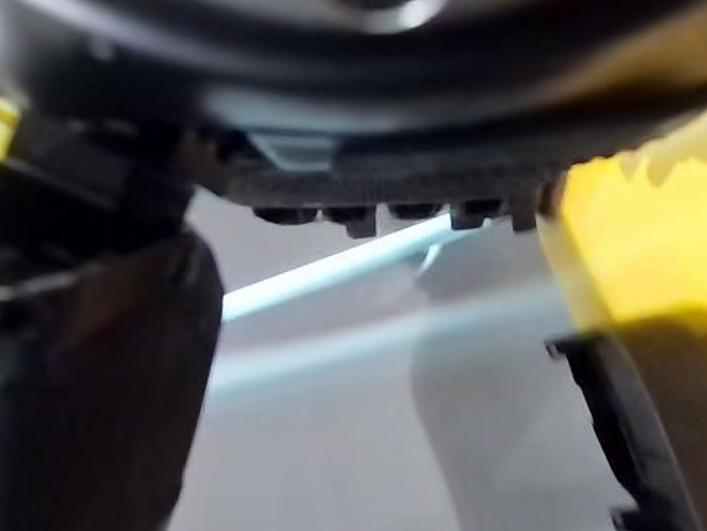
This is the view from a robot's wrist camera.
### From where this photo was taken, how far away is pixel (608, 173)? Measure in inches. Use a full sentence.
In this image, the depth of pixel (608, 173) is roughly 6.0 in.

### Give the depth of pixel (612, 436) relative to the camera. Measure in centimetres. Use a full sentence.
The depth of pixel (612, 436) is 13.1 cm.

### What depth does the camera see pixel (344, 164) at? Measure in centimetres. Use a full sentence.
In this image, the depth of pixel (344, 164) is roughly 4.9 cm.

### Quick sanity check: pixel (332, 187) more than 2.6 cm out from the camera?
yes

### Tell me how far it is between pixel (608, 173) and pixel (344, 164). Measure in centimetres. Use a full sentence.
The segment joining pixel (608, 173) and pixel (344, 164) has a length of 13.4 cm.

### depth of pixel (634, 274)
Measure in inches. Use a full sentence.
In camera coordinates, pixel (634, 274) has a depth of 5.6 in.

